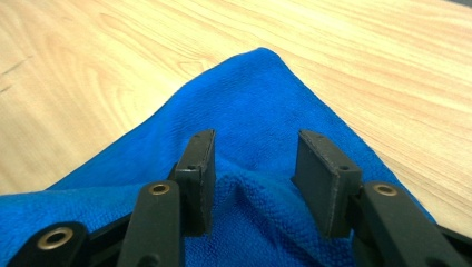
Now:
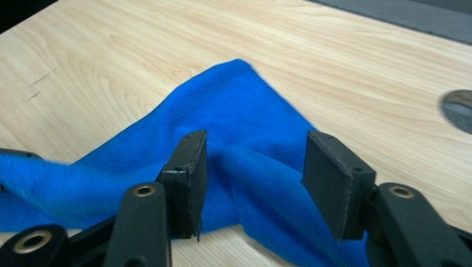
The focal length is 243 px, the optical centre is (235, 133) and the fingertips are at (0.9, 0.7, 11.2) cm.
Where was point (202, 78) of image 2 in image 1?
[217, 73]
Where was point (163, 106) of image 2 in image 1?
[166, 109]
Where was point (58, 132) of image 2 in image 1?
[32, 141]
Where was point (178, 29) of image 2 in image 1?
[184, 7]
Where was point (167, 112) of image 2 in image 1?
[172, 120]
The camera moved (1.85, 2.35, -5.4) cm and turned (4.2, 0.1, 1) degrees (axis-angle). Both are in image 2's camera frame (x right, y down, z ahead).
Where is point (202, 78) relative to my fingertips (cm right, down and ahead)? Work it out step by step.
Match in image 1: (217, 73)
Lens distortion: small
Corrected for the turn = (217, 73) rotated by (-4.2, -0.1, -1) degrees = (216, 92)
Shift in x = 216 - 202 = 14 px
Pixels from centre = 216 - 235 = -19 px
Depth = (focal length * move right - pixels from centre * move ahead) / shift = (243 * 1.85 - (-19) * (-5.4)) / 14 = (449.55 - 102.6) / 14 = 346.95 / 14 = 24.8 cm
Right of the camera = (x - centre x) * depth / focal length = (202 - 235) * 24.8 / 243 = -3.4 cm
Down from the camera = (y - centre y) * depth / focal length = (78 - 133) * 24.8 / 243 = -5.6 cm
Offset = (right, down, depth) - fingertips = (-3.4, -5.6, 24.8) - (0.9, 0.7, 11.2) = (-4.3, -6.3, 13.6) cm
Is that point where the fingertips would close? no
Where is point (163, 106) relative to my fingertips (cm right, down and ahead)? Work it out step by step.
Match in image 1: (166, 109)
Lens distortion: small
Corrected for the turn = (166, 109) rotated by (-4.2, -0.1, -1) degrees = (166, 128)
Shift in y = 128 - 106 = 22 px
Pixels from centre = 128 - 133 = -5 px
Depth = (focal length * move down - pixels from centre * move ahead) / shift = (243 * 2.35 - (-5) * (-5.4)) / 22 = (571.05 - 27) / 22 = 544.05 / 22 = 24.7 cm
Right of the camera = (x - centre x) * depth / focal length = (163 - 235) * 24.7 / 243 = -7.3 cm
Down from the camera = (y - centre y) * depth / focal length = (106 - 133) * 24.7 / 243 = -2.7 cm
Offset = (right, down, depth) - fingertips = (-7.3, -2.7, 24.7) - (0.9, 0.7, 11.2) = (-8.2, -3.4, 13.5) cm
Is that point where the fingertips would close? no
